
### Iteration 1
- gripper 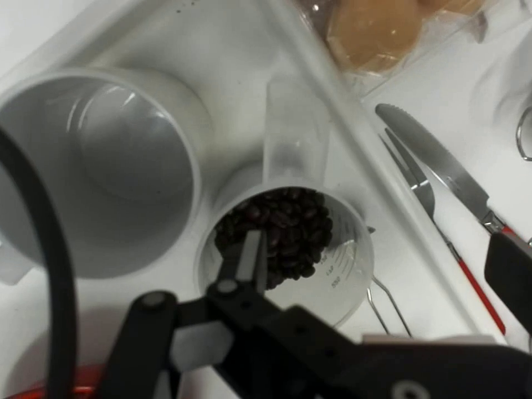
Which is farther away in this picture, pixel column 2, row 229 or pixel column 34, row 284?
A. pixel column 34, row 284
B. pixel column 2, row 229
A

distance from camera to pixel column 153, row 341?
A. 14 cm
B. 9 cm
B


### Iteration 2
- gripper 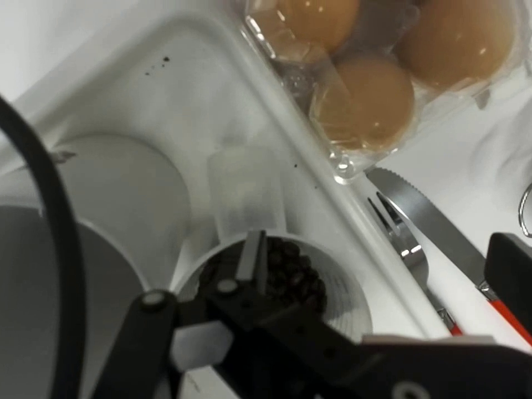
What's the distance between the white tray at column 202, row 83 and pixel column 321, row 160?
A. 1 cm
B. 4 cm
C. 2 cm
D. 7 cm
D

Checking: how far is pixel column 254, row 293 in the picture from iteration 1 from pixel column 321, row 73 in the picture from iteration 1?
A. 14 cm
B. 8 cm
A

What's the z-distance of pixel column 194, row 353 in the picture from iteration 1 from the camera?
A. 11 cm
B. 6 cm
A


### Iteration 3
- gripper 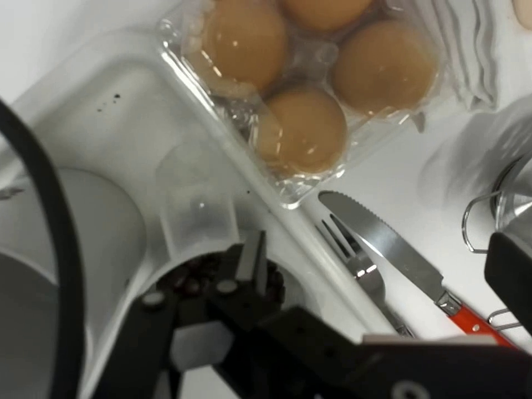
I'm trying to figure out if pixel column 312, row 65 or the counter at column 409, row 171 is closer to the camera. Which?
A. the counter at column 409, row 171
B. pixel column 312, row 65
B

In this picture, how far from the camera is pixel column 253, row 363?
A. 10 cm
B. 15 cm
A


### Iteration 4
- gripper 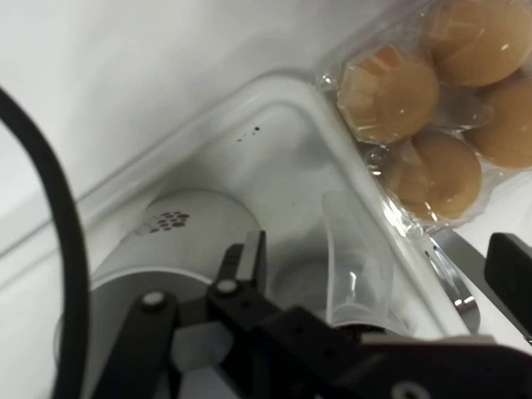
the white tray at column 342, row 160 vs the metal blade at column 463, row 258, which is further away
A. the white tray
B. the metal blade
B

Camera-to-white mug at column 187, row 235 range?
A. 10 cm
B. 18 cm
B

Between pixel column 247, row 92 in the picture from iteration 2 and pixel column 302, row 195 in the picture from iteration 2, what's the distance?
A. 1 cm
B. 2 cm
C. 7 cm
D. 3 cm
C

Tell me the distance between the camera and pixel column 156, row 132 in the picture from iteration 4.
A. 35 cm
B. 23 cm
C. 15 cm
B

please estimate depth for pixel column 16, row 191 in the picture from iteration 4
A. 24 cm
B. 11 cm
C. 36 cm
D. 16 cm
A

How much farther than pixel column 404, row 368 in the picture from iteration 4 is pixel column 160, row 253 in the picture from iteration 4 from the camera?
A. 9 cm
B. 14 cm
A

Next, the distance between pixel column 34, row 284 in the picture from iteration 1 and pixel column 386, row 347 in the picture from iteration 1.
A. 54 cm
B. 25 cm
B

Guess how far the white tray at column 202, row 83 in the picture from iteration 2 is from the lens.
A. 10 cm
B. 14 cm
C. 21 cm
C

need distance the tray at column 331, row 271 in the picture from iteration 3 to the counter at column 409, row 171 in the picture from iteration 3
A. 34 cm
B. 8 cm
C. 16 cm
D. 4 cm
B

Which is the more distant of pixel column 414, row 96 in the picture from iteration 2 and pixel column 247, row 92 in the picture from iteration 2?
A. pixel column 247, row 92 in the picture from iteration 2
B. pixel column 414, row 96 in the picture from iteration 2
A

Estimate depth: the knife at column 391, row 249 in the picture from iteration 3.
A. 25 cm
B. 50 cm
A

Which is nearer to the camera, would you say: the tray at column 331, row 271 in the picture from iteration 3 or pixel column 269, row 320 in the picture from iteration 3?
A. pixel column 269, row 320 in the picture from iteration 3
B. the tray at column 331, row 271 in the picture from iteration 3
A

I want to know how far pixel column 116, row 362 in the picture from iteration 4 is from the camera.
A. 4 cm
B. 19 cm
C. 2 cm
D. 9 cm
D

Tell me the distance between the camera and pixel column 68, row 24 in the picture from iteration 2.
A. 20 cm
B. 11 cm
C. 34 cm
A

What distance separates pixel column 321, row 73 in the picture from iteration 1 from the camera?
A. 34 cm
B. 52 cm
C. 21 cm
C

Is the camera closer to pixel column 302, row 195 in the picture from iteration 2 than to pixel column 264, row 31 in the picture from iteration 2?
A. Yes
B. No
B

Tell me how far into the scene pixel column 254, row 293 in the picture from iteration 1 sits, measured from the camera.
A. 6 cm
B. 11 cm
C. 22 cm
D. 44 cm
B

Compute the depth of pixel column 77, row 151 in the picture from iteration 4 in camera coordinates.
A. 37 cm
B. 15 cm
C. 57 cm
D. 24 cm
D

